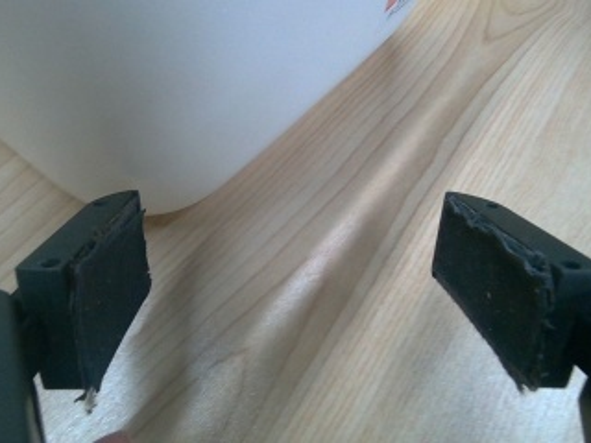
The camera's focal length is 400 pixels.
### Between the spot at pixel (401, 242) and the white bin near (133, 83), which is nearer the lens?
The white bin near (133, 83)

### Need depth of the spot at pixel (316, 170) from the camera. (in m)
0.145 m

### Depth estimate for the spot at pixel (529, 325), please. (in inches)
3.0 in

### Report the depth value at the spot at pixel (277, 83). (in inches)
4.5 in

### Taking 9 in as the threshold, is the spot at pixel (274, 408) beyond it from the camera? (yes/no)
No

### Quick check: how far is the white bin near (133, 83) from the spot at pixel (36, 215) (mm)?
72 mm

